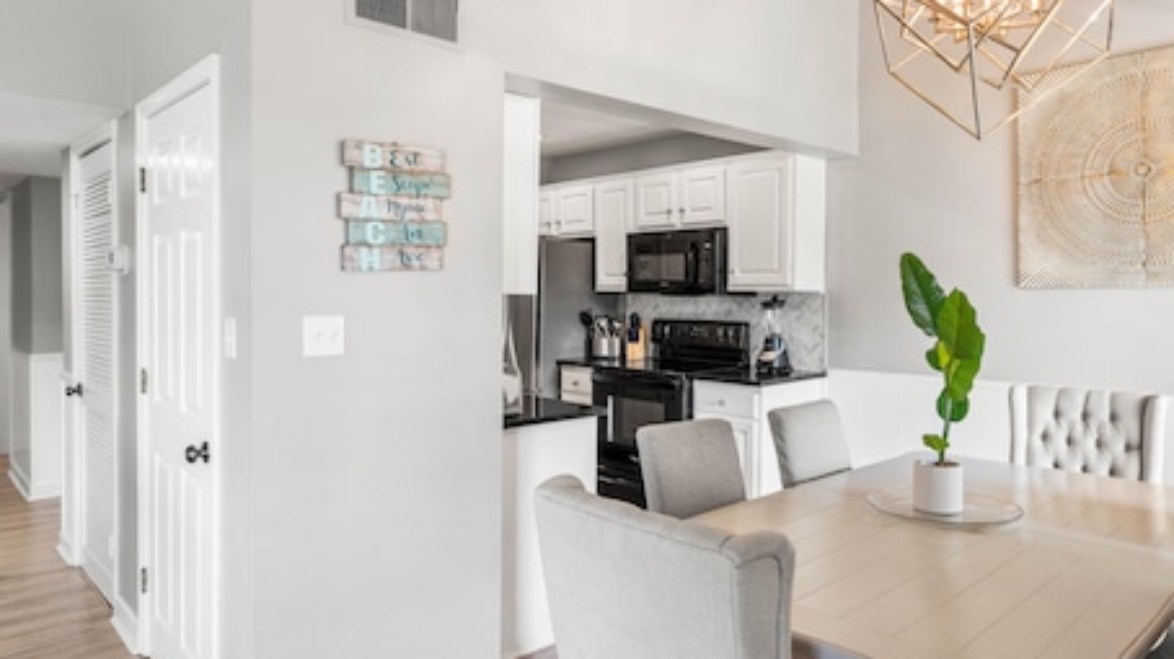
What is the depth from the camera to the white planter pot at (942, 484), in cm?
215.2
